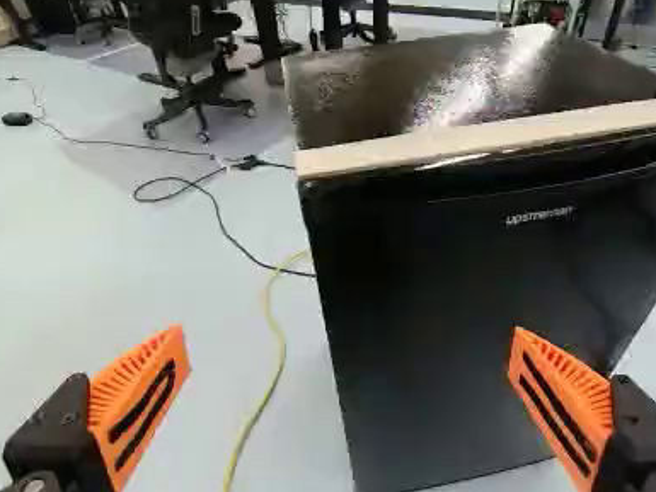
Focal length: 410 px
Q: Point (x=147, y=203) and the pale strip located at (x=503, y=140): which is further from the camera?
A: point (x=147, y=203)
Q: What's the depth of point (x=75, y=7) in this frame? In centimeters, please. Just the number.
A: 450.3
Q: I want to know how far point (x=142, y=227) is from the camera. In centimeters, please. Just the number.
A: 174.6
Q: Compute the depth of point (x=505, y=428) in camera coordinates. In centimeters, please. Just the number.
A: 72.9
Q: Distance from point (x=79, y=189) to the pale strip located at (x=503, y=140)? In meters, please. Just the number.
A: 2.159
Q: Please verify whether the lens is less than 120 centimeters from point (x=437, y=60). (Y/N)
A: Y
